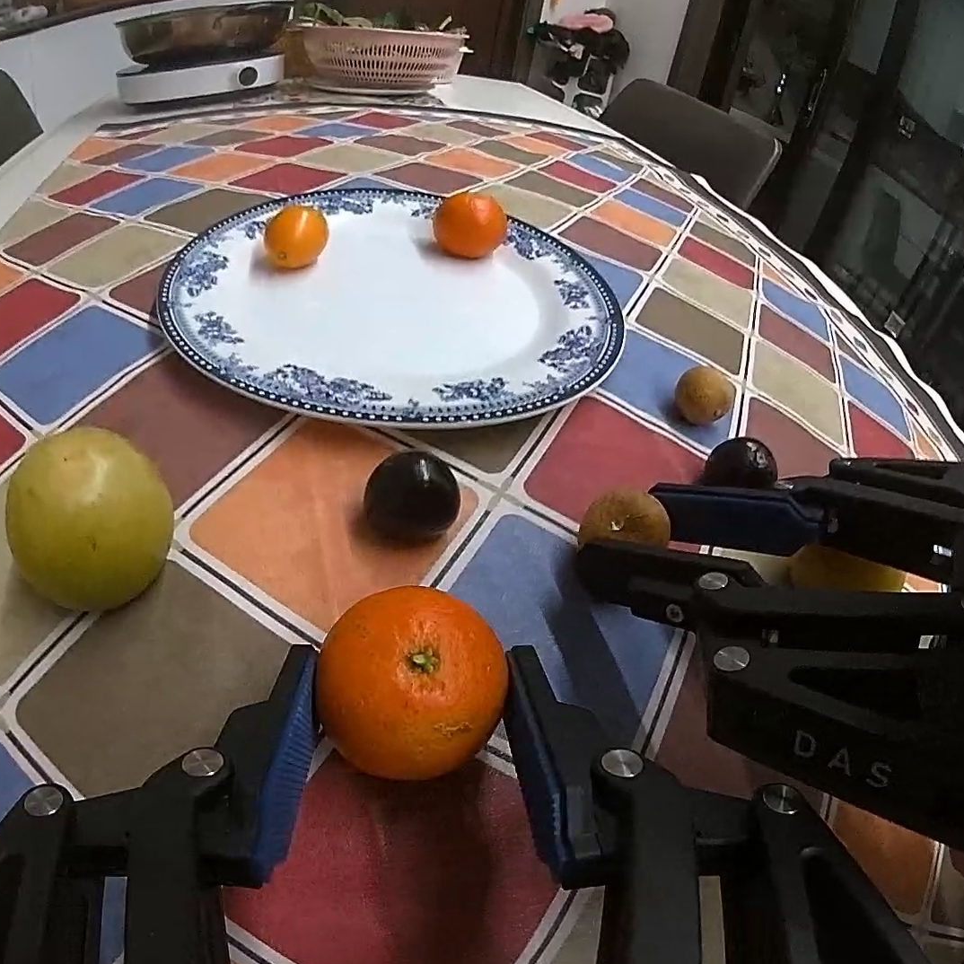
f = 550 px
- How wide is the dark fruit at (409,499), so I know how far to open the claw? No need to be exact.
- around 3 centimeters
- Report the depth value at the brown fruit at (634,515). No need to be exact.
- around 15 centimeters
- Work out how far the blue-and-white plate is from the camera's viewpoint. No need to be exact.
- around 22 centimeters
